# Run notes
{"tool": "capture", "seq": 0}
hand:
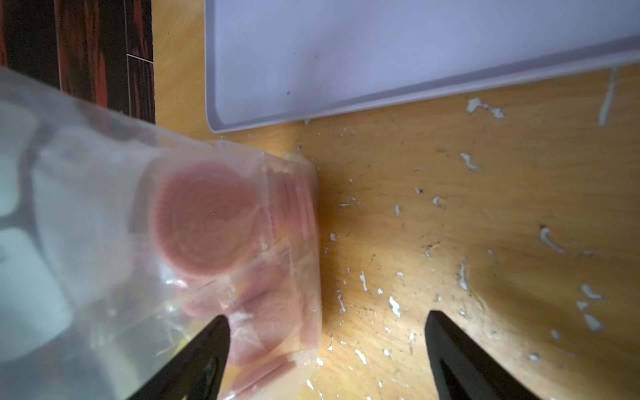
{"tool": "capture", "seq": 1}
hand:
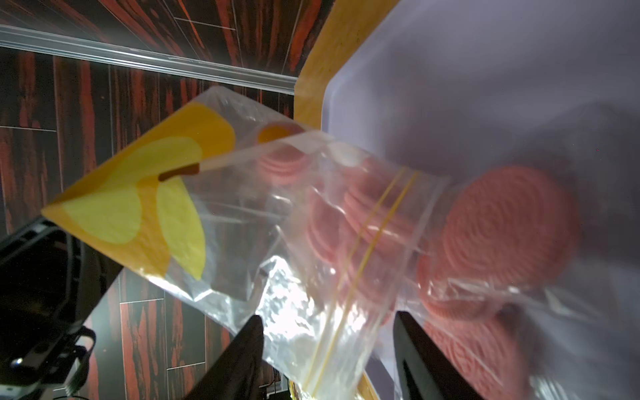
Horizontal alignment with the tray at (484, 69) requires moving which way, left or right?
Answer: Right
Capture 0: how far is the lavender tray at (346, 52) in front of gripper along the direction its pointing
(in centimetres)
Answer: 11.3 cm
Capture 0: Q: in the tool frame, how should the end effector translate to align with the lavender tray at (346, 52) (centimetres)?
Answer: Right 1.4 cm, then up 10.3 cm
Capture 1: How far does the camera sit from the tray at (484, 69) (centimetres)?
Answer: 10.8 cm
